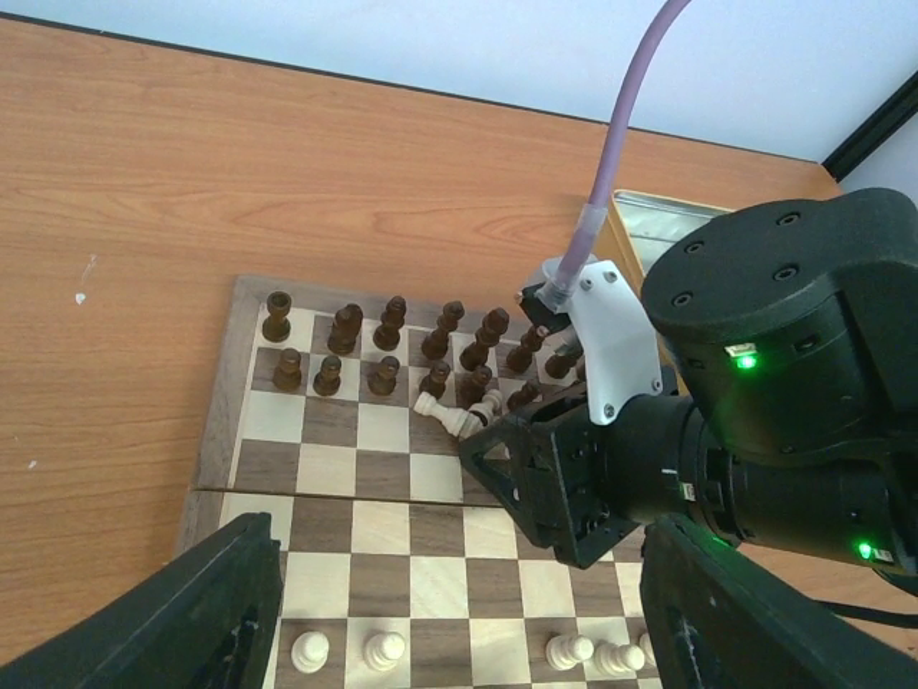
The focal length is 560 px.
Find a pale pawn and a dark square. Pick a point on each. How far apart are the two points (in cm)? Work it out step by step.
Pale pawn: pixel (565, 652), depth ≈ 28.0 cm
Dark square: pixel (441, 642), depth ≈ 27.2 cm
Gap in the image plane ≈ 6.3 cm
Depth gap = 28.0 − 27.2 = 0.8 cm
Straight-line distance = √(gap in the image plane² + depth gap²) = √(6.3² + 0.8²) = 6.4 cm
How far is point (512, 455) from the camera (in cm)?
26.1
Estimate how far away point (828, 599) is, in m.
0.389
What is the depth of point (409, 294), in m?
0.424
